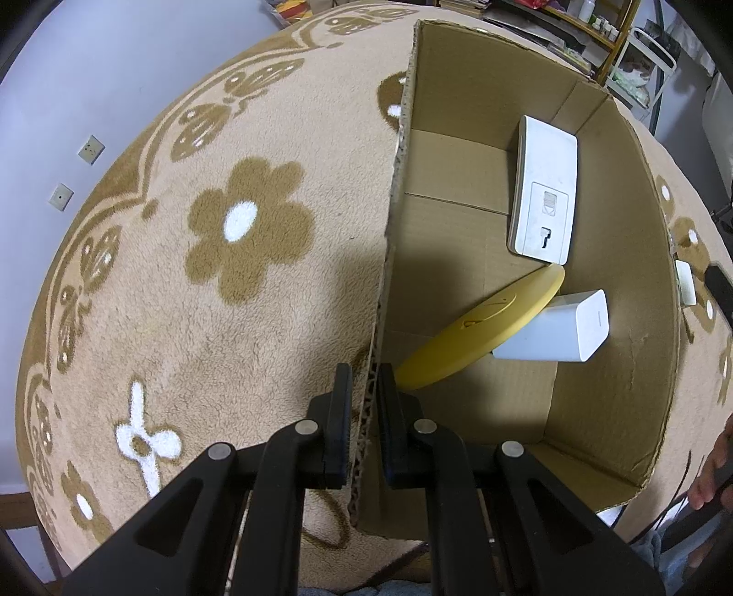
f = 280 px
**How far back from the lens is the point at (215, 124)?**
23.8 cm

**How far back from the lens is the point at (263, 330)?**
18.2 cm

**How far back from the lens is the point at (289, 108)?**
22.8 cm

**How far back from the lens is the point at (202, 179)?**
21.6 cm

